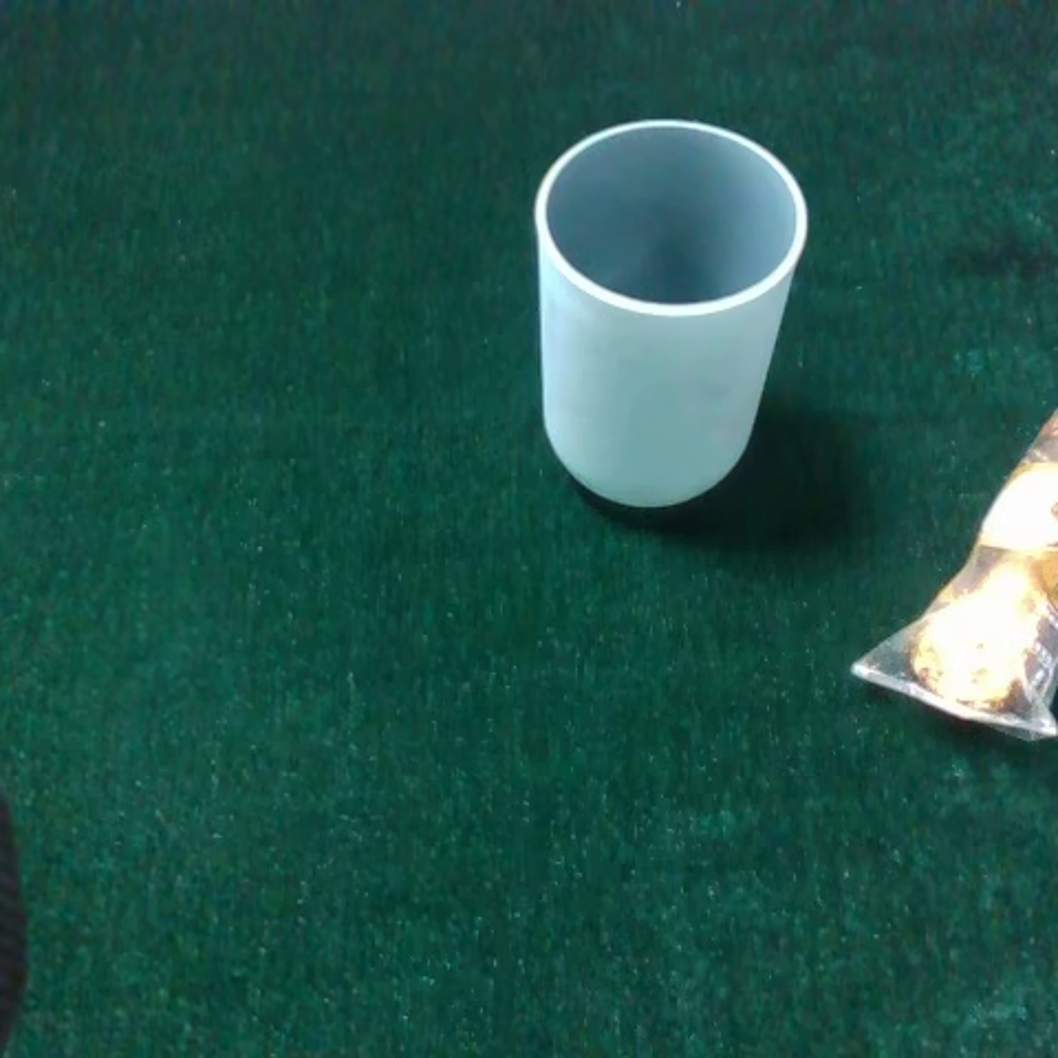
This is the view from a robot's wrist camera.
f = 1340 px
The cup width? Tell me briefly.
Just about 0.069 meters.
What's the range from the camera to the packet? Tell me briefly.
Its depth is about 0.382 meters.
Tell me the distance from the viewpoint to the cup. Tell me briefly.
It's about 0.341 meters away.
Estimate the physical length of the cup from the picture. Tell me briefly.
0.114 meters end to end.
